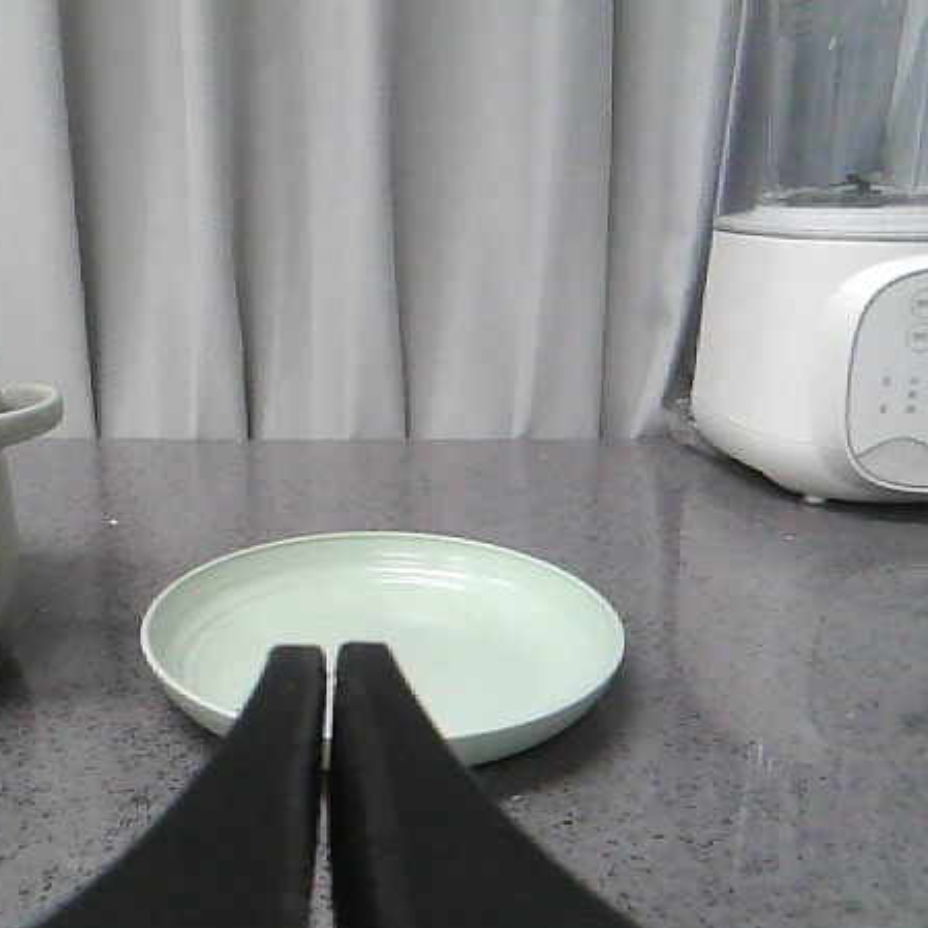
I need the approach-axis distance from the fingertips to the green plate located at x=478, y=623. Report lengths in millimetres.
About 304 mm.
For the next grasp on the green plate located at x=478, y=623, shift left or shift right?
Right!
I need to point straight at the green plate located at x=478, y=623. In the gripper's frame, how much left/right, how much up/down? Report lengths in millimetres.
Right: 69 mm; down: 161 mm.
